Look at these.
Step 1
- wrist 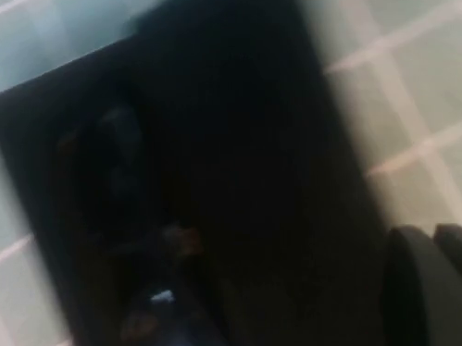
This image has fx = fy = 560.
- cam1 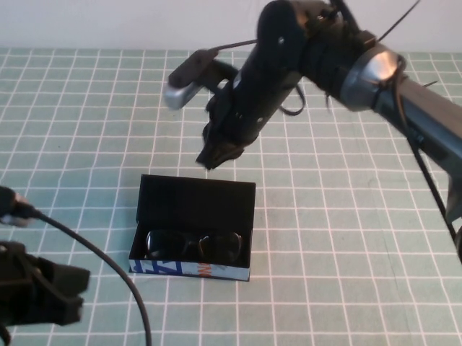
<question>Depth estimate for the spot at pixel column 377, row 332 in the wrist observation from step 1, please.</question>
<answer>23.5 centimetres.</answer>
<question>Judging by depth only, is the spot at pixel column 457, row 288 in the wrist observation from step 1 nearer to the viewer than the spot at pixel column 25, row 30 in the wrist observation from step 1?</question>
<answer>Yes.</answer>
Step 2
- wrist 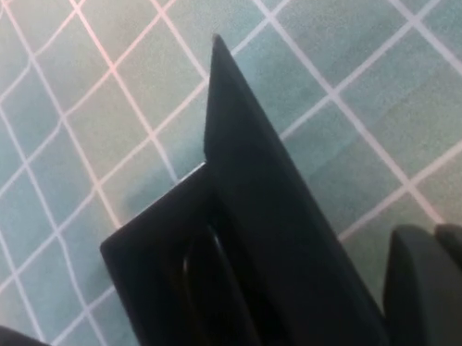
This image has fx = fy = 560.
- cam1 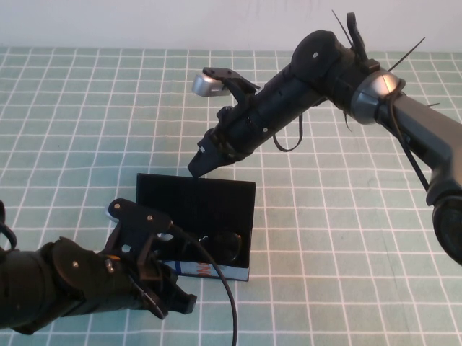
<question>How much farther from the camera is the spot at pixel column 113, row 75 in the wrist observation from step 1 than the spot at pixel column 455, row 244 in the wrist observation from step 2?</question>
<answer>11.7 centimetres.</answer>
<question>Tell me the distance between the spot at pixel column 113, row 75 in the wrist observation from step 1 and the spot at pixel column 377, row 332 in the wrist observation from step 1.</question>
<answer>15.0 centimetres.</answer>
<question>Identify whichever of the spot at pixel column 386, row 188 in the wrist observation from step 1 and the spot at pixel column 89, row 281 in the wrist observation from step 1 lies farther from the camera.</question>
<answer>The spot at pixel column 386, row 188 in the wrist observation from step 1.</answer>
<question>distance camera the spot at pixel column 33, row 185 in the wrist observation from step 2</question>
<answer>37.3 centimetres.</answer>
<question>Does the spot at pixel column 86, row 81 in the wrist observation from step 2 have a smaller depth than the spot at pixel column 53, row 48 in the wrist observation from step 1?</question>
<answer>No.</answer>
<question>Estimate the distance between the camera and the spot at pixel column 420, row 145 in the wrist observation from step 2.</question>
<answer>23.8 centimetres.</answer>
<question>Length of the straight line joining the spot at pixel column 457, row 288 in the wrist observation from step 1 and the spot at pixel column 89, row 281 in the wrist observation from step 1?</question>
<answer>15.8 centimetres.</answer>
